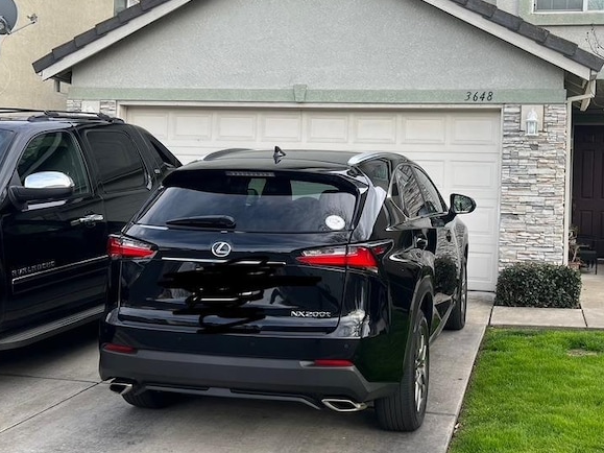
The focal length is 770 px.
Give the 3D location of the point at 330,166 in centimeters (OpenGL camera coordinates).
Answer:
(17, 36, -458)

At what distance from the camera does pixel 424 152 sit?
9448mm

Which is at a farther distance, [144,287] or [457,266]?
[457,266]

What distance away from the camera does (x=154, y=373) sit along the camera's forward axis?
169 inches

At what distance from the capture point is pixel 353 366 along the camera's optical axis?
405 centimetres

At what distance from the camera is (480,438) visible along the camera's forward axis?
4.61 m

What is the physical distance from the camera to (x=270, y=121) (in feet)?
33.0

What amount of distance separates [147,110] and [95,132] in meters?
3.89

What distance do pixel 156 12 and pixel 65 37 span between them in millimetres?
5707

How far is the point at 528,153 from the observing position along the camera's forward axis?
8904mm

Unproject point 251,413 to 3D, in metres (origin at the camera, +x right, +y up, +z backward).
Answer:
(-0.32, -1.22, -5.15)

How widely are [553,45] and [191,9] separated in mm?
4617

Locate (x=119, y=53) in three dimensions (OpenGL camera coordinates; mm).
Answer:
(-2407, 2293, -10359)

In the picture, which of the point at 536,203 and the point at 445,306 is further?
the point at 536,203

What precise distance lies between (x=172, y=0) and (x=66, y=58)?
1661 millimetres

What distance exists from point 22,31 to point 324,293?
1144 cm

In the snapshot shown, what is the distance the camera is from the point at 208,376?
419 cm

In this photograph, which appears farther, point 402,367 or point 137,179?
point 137,179

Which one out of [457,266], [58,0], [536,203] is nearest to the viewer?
[457,266]

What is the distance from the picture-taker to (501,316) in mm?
8235

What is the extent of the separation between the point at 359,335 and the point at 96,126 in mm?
3696

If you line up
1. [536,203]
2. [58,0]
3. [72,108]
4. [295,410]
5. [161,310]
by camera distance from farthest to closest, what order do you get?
[58,0] → [72,108] → [536,203] → [295,410] → [161,310]

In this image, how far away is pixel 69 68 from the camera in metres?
10.4
